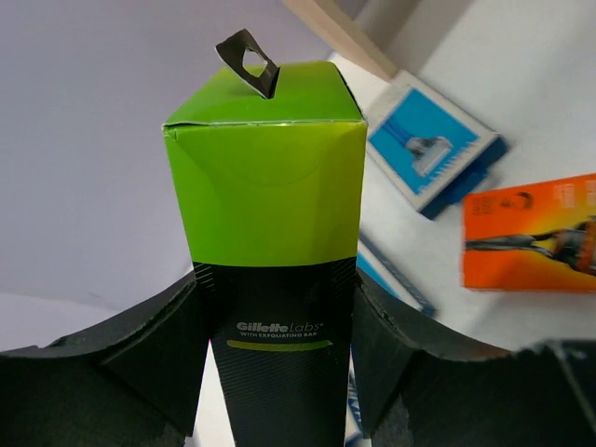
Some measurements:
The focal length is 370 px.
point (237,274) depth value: 11.4cm
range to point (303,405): 14.5cm
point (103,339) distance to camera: 7.3cm
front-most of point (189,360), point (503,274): Point (189,360)
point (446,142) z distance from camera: 41.1cm
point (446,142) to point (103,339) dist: 41.4cm
